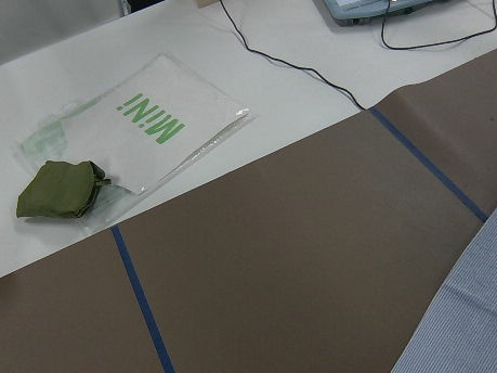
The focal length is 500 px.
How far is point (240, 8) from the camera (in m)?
1.123
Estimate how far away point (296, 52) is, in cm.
100.5
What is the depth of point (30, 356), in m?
0.571
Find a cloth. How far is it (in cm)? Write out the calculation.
Location: (63, 191)
Edge pixels: (27, 188), (99, 190)
Apparent size = √((99 − 27)² + (190 − 188)²) = 72 px
True size ≈ 11.7 cm
Depth = focal length × true size / apparent size = 500 × 11.7 / 72 = 81.2 cm
